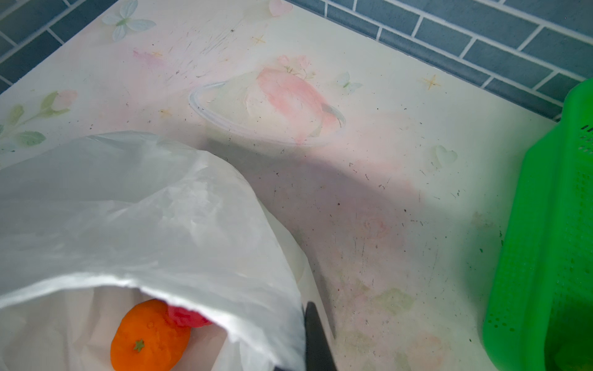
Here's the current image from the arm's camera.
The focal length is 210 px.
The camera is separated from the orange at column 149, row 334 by 0.209 m.
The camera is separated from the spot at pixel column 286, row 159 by 0.331 m.
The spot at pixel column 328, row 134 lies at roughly 0.345 m from the camera.
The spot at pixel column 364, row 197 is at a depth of 0.310 m.
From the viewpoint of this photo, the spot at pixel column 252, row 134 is 0.346 m away.
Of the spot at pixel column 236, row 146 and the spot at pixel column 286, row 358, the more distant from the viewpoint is the spot at pixel column 236, row 146.
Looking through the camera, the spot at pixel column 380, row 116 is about 0.355 m away.
